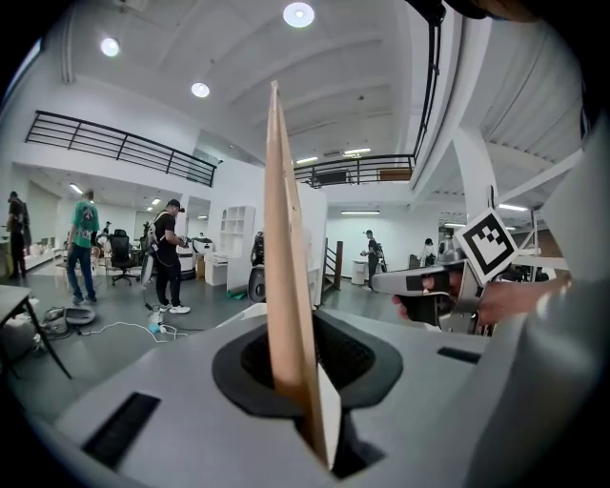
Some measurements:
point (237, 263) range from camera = 2.845 m
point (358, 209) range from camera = 4.671 m
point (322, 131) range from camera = 5.351 m
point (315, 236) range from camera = 2.496 m
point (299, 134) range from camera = 5.648 m
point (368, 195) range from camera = 3.547 m
